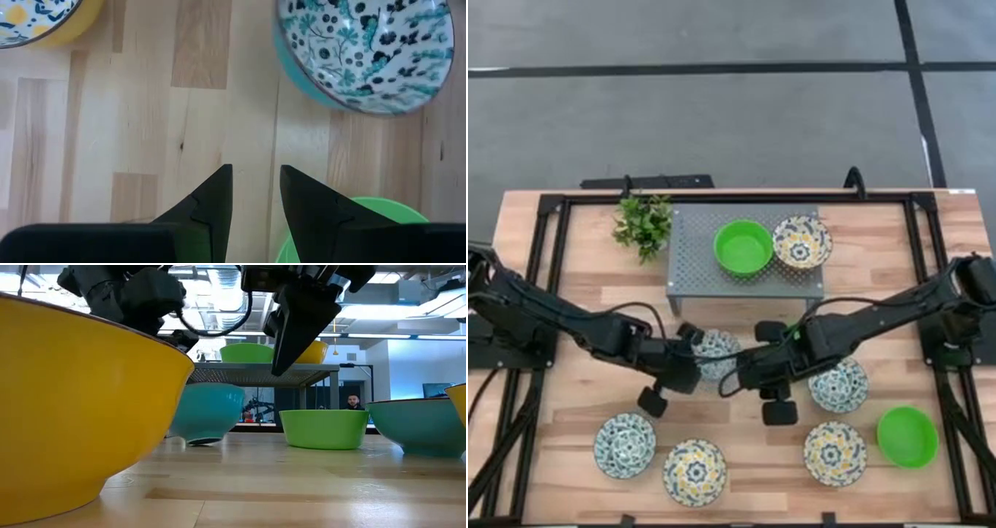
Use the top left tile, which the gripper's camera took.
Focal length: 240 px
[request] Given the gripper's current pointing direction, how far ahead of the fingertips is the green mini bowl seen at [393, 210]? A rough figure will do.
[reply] 3 cm
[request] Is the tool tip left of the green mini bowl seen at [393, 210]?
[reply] Yes
